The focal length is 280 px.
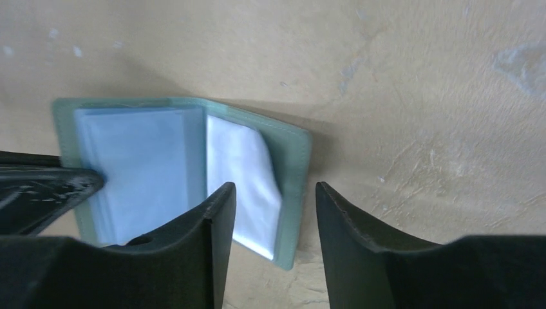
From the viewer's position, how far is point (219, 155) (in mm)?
184

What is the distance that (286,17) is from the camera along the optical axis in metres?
0.147

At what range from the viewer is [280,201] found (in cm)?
17.9

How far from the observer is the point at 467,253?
0.114ft

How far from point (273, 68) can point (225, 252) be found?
102 millimetres

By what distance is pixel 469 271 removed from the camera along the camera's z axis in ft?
0.114

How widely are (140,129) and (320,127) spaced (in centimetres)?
10.7

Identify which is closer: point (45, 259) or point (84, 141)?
point (45, 259)

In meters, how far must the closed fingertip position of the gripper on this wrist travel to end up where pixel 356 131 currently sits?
0.056

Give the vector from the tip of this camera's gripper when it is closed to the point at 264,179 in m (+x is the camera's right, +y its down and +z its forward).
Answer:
(-0.007, -0.003, 0.026)

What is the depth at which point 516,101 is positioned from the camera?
131 millimetres

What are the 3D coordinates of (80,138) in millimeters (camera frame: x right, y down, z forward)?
(-109, -12, 153)

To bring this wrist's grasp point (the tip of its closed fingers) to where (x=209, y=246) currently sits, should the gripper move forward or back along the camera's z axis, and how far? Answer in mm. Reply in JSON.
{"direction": "back", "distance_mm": 60}

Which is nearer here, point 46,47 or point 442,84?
point 442,84

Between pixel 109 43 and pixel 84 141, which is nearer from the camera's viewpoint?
pixel 84 141

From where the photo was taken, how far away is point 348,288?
0.081 m

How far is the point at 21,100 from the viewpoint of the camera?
0.760 ft

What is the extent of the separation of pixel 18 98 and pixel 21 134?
0.036m

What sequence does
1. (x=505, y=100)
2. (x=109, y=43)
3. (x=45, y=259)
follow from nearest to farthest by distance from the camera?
(x=45, y=259)
(x=505, y=100)
(x=109, y=43)

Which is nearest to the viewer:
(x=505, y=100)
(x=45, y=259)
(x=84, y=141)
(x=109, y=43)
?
(x=45, y=259)

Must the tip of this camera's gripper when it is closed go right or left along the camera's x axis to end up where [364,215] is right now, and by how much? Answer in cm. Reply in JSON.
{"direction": "right", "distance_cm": 3.2}

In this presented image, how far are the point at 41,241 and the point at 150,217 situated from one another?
17.1 centimetres

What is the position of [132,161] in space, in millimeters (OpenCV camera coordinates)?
(-89, 1, 171)

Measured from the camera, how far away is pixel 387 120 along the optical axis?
5.97 inches

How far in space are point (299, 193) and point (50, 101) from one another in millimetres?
212

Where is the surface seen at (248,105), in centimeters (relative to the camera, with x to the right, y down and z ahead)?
(-1.8, -3.3, 17.3)

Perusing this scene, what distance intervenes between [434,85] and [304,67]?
67 millimetres
